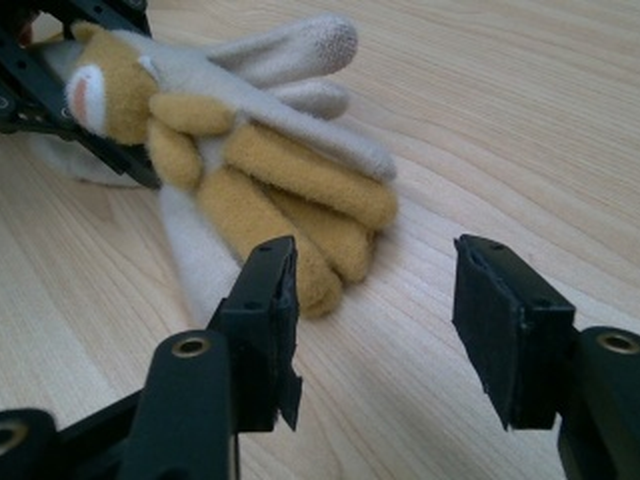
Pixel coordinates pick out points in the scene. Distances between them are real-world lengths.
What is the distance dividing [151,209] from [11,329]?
7.4 centimetres

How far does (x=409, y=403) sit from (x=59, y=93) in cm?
18.6

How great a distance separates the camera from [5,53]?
18.5cm

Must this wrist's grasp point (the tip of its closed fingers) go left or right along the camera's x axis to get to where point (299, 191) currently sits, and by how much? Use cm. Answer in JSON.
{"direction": "left", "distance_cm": 2.1}

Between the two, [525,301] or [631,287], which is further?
[631,287]

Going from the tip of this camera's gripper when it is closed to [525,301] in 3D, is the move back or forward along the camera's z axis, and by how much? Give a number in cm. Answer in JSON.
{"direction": "back", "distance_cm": 4.3}

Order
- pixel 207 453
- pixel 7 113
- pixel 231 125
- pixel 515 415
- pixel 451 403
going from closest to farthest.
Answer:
pixel 207 453 < pixel 515 415 < pixel 451 403 < pixel 231 125 < pixel 7 113

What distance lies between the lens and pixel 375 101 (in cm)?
22.7

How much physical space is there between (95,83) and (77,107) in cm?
1.2

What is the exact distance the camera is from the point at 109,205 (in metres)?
0.215

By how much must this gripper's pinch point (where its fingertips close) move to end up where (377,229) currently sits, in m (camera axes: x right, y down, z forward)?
(0.008, -0.011, 0.056)

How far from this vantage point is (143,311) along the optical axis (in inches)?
6.92

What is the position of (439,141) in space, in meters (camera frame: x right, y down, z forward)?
(0.056, -0.047, 0.202)

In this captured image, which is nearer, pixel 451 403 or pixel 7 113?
pixel 451 403

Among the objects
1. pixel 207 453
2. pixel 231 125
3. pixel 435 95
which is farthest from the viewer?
pixel 435 95

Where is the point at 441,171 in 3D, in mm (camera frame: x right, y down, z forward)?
(54, -31, 192)

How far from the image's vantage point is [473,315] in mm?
87

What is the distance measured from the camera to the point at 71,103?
0.169 m

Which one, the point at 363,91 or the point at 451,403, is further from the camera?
the point at 363,91

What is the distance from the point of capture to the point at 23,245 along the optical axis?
20.9 centimetres

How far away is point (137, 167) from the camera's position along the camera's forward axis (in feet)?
0.657

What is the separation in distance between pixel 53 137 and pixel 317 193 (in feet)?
0.570

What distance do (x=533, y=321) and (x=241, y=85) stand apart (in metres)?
0.139

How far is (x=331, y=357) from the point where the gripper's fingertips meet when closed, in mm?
54

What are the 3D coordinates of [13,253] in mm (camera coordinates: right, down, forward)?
(-143, 6, 207)

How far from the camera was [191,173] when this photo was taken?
16.5 cm

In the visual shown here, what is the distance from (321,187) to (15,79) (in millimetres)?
138
